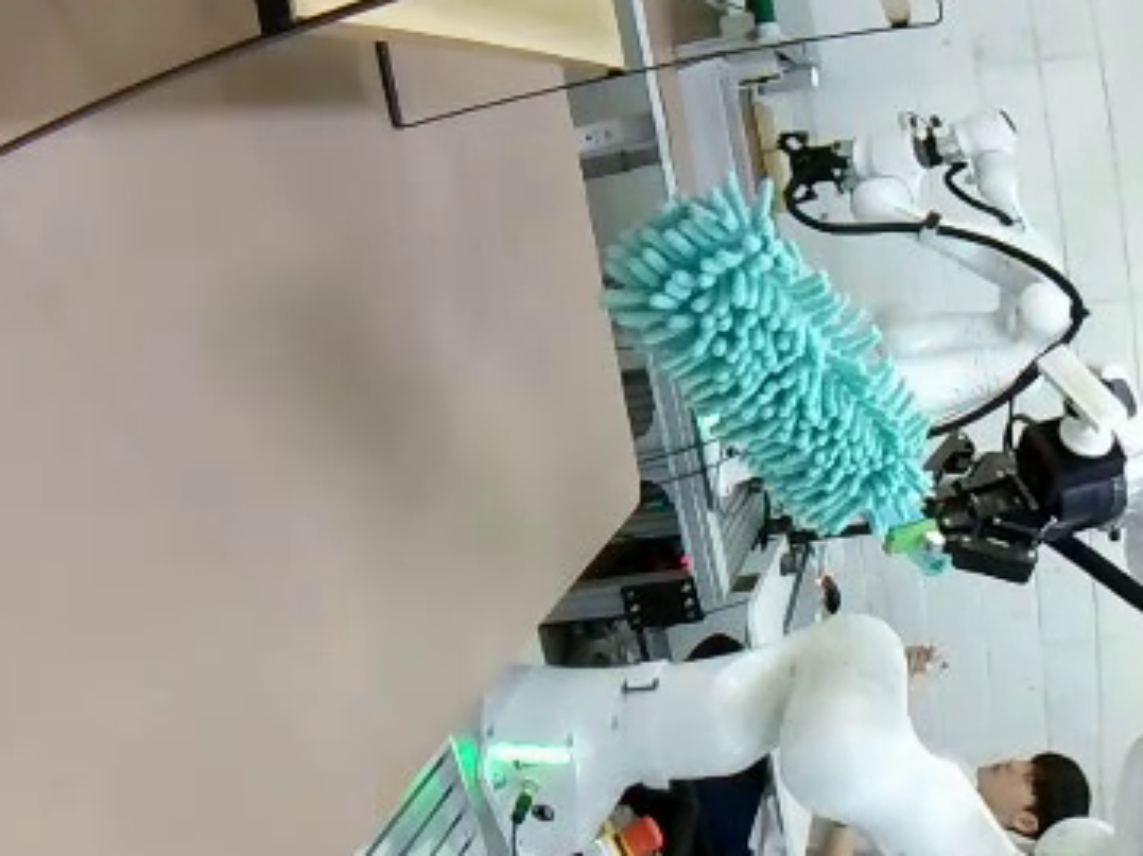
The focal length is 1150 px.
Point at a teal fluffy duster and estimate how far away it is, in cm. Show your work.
Pixel: (784, 370)
Edge pixels: (708, 426), (857, 312)
Span in pixels = √((857 - 708)² + (426 - 312)²) = 188 px
True span ≈ 10.7 cm
Depth = focal length · true span / span in pixels = 1150 · 10.7 / 188 = 65.5 cm
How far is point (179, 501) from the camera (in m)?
0.486
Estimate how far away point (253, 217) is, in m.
0.551
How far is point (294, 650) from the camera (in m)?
0.563
